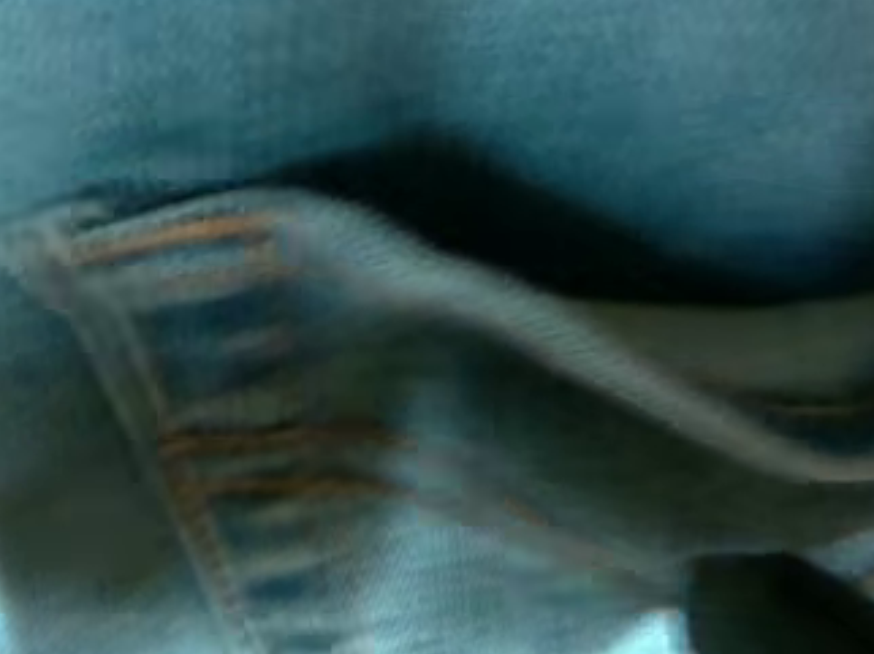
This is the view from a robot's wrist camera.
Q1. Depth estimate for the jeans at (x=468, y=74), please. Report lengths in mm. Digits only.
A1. 71

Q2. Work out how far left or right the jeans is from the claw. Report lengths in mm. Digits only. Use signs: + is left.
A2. -12

